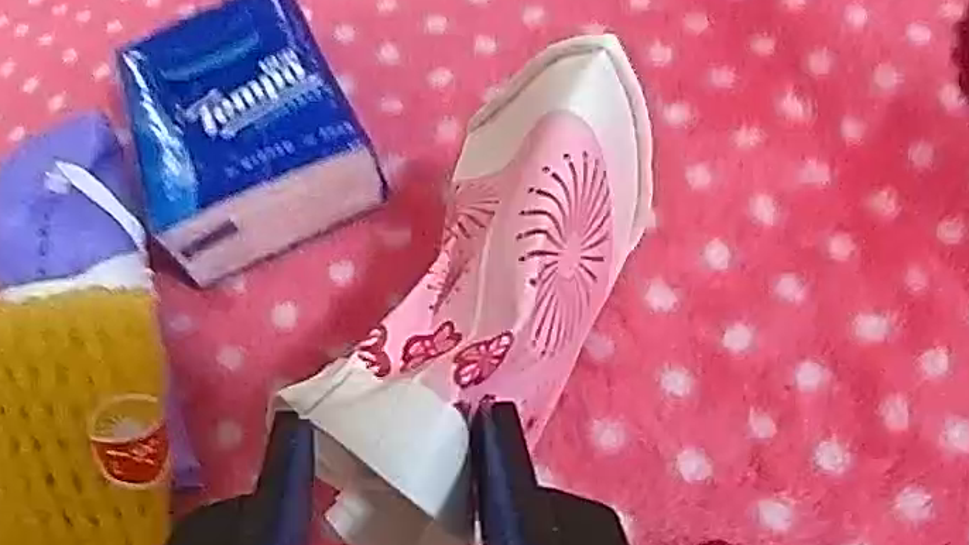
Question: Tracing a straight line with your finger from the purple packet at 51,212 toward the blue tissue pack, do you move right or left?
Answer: Right

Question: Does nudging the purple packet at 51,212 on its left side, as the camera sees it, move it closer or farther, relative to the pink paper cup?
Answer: Closer

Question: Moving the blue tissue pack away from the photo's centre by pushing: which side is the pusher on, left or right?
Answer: Right

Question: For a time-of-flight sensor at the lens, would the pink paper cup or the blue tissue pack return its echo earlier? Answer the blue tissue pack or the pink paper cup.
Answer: The pink paper cup

